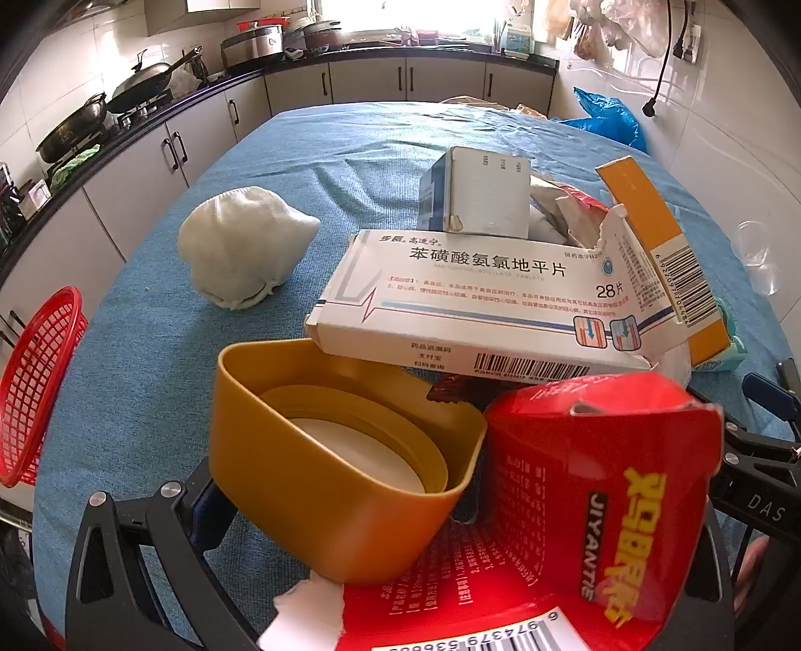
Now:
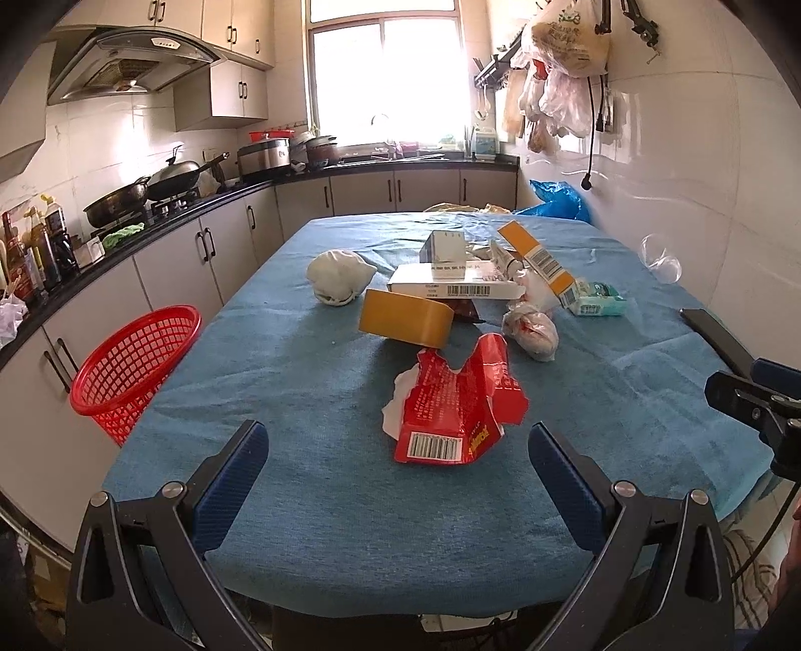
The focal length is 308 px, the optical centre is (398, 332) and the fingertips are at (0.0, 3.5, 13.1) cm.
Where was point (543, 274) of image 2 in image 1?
[681, 306]
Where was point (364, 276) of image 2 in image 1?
[286, 248]
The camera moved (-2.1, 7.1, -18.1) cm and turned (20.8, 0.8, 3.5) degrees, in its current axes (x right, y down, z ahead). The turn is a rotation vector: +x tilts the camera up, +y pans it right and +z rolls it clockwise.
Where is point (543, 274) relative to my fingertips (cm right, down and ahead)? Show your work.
Same point in image 1: (681, 306)
Lens distortion: too large to triangulate
Depth ≈ 27.0 cm
Right of the camera ≈ 14.0 cm
Down from the camera ≈ -5.7 cm
From the fingertips = (right, down, depth) − fingertips = (14.0, -5.7, 27.0) − (0.0, 3.5, 13.1) = (14.0, -9.2, 13.9) cm
Between the fingers? no
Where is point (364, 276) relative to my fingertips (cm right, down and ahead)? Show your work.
Same point in image 1: (286, 248)
Lens distortion: small
Without the rotation = (286, 248) rotated by (-20.8, -0.8, -3.5) degrees = (283, 369)
Shift in y = 369 − 276 = 93 px
Pixels from centre = 369 − 332 = 37 px
Depth = (focal length × move down − pixels from centre × move ahead) ÷ shift = (308 × 7.1 − 37 × (-18.1)) ÷ 93 = (2186.8 − (-669.7)) ÷ 93 = 2856.5 ÷ 93 = 30.7 cm
Right of the camera = (x − centre x) × depth ÷ focal length = (364 − 398) × 30.7 ÷ 308 = -3.4 cm
Down from the camera = (y − centre y) × depth ÷ focal length = (276 − 332) × 30.7 ÷ 308 = -5.6 cm
From the fingertips = (right, down, depth) − fingertips = (-3.4, -5.6, 30.7) − (0.0, 3.5, 13.1) = (-3.4, -9.1, 17.6) cm
Between the fingers? no
